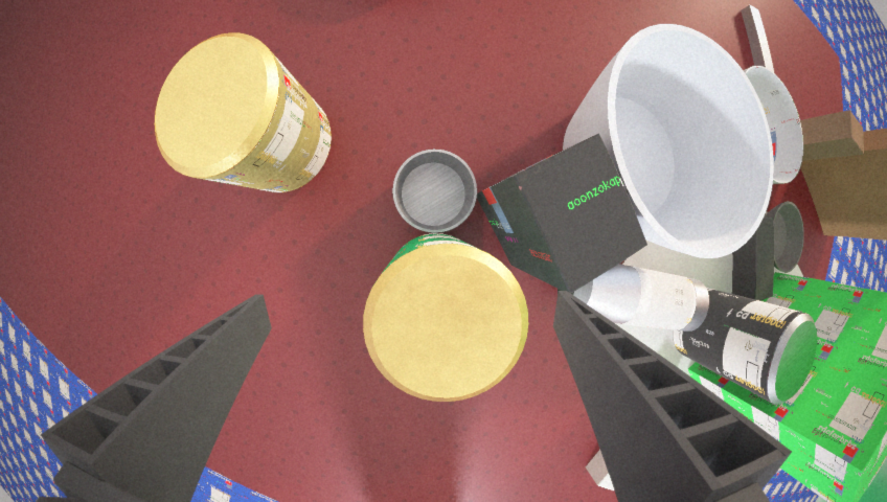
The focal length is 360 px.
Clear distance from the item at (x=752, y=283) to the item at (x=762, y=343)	2.1 cm
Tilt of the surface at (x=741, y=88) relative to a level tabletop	85°
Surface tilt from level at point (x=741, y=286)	90°
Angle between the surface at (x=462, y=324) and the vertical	90°
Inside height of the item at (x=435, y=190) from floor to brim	2.8 cm
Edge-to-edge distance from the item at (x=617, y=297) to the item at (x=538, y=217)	1.5 cm
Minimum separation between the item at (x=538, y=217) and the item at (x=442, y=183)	0.4 cm
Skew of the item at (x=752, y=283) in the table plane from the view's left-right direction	83°
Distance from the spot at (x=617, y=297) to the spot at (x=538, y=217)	11.7 cm
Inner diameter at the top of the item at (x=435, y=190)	4.8 cm
